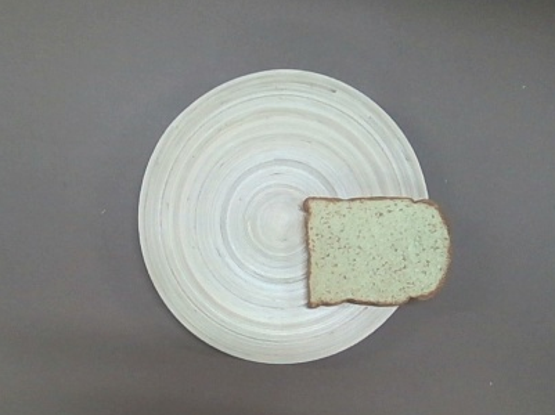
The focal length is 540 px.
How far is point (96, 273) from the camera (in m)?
0.591
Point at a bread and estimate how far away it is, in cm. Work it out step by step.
Pixel: (378, 251)
Opposite edges: (308, 252), (448, 250)
Apparent span = √((448 − 308)² + (252 − 250)²) = 140 px
Physical span ≈ 13.6 cm
Distance = focal length × physical span ÷ apparent span = 540 × 13.6 ÷ 140 = 52.5 cm
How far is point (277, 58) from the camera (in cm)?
56.5
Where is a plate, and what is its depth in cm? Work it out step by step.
Pixel: (277, 137)
Opposite edges: (238, 355), (316, 74)
Apparent span = √((316 − 238)² + (355 − 74)²) = 292 px
Physical span ≈ 29.8 cm
Distance = focal length × physical span ÷ apparent span = 540 × 29.8 ÷ 292 = 55.1 cm
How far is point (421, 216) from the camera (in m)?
0.528
